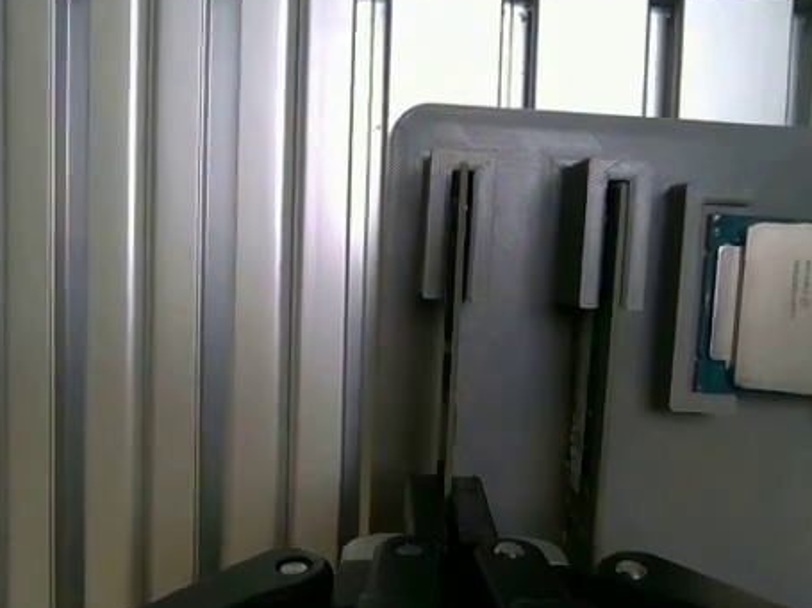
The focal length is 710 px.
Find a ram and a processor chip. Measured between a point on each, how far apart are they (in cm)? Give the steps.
Ram: at (450, 361), depth: about 17.5 cm
Processor chip: at (807, 307), depth: about 17.2 cm
Offset in the image plane: about 8.9 cm
Depth offset = 17.5 - 17.2 = 0.3 cm
Total distance = sqrt(offset in the image plane^2 + depth offset^2) = sqrt(8.9^2 + 0.3^2) = 8.9 cm
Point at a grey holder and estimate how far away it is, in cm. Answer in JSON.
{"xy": [522, 450], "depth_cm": 18.7}
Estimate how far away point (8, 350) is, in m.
0.191
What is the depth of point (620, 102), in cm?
18.9
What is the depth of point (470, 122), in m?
0.182
